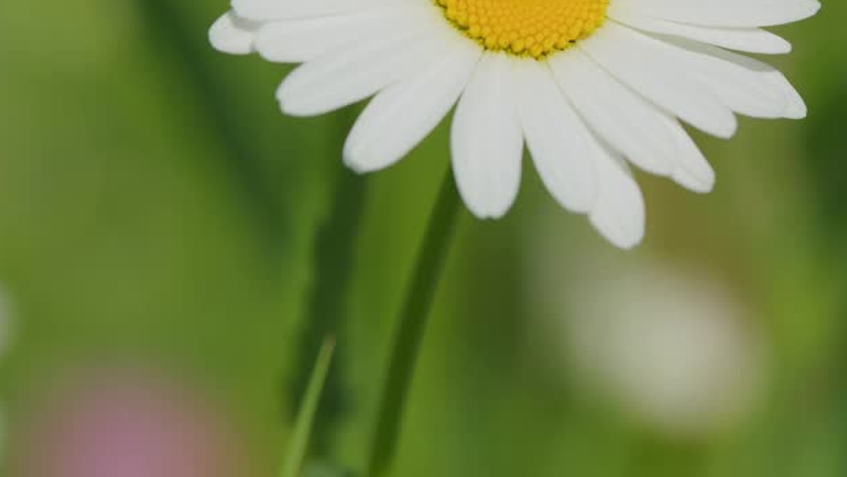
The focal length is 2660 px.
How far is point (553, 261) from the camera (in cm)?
38.3
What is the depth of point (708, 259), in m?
0.399
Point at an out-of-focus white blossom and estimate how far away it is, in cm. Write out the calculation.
Position in the image: (656, 339)
Edge pixels: (541, 269), (758, 402)
Apparent size = sqrt((758 - 541)^2 + (402 - 269)^2) = 255 px
Actual size ≈ 3.6 cm
Distance = focal length * actual size / apparent size = 2660 * 3.6 / 255 = 37.6 cm
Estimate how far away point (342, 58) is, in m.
0.196
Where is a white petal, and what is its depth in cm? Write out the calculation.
Position in the image: (715, 7)
Edge pixels: (611, 4), (818, 10)
Apparent size = sqrt((818 - 611)^2 + (10 - 4)^2) = 207 px
Actual size ≈ 1.6 cm
Distance = focal length * actual size / apparent size = 2660 * 1.6 / 207 = 20.6 cm
